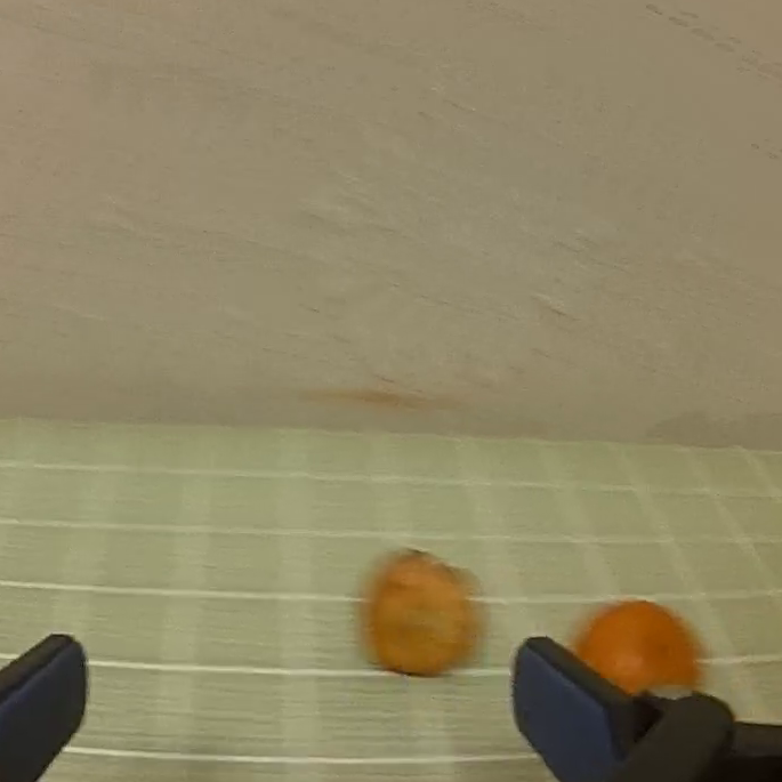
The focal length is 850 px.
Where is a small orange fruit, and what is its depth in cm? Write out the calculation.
Position in the image: (418, 603)
Opposite edges: (421, 551), (421, 675)
Span in pixels = 675 - 551 = 124 px
True span ≈ 3.8 cm
Distance from the camera = focal length × true span / span in pixels = 850 × 3.8 / 124 = 26.0 cm
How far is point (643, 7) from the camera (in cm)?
31.2
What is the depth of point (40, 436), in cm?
36.3
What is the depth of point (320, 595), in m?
0.29
